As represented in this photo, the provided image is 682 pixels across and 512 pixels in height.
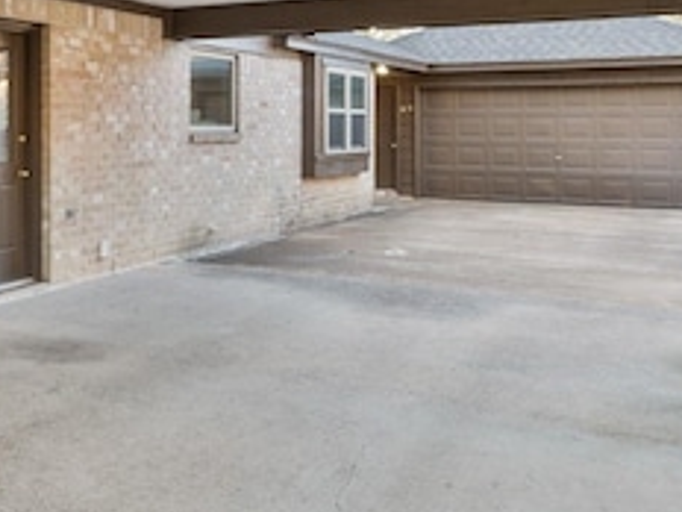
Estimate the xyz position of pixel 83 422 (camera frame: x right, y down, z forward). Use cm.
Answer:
(-121, 78, 415)

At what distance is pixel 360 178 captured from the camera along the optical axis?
1453 centimetres

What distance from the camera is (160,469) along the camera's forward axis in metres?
3.70

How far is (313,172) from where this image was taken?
1244 centimetres

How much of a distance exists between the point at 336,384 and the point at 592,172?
477 inches

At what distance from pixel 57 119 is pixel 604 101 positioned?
11272 millimetres

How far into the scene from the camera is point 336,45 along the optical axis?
12790 millimetres

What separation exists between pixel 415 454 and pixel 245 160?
274 inches

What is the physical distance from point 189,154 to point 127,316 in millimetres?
3301

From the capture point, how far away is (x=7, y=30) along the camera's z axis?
6631 mm

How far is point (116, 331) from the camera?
5.93 meters

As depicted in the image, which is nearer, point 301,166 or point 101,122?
point 101,122

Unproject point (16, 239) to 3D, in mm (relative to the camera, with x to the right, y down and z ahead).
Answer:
(-2670, -100, 7032)

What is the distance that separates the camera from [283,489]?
3.63 metres

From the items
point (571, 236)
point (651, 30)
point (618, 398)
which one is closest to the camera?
point (618, 398)

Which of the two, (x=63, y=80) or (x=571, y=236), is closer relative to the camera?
(x=63, y=80)

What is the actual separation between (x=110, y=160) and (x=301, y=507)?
5075 mm

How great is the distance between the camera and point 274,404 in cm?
464

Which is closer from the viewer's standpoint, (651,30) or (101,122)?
(101,122)

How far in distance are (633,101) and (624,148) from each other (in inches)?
30.6

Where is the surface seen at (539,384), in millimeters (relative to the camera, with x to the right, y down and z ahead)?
(993, 653, 5415)

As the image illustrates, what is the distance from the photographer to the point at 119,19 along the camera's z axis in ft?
25.5

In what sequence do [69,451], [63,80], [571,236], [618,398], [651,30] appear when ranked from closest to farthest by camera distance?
[69,451]
[618,398]
[63,80]
[571,236]
[651,30]
